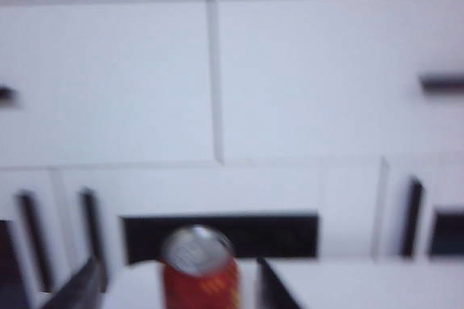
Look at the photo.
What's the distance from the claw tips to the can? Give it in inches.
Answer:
8 in
